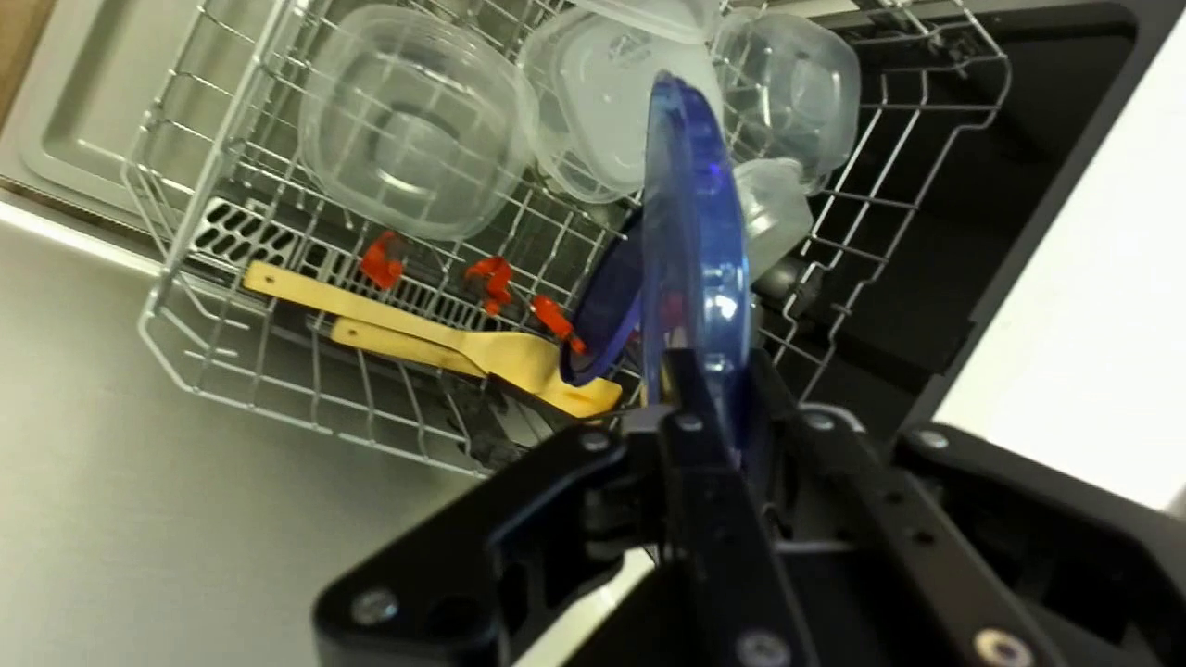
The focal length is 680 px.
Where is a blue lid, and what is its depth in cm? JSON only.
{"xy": [693, 223], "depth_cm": 17.0}
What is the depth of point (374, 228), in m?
0.589
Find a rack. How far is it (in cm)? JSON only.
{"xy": [245, 350], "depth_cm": 49.7}
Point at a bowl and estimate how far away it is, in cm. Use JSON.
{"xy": [418, 105], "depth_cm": 50.5}
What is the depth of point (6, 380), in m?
0.545
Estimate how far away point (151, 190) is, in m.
0.808
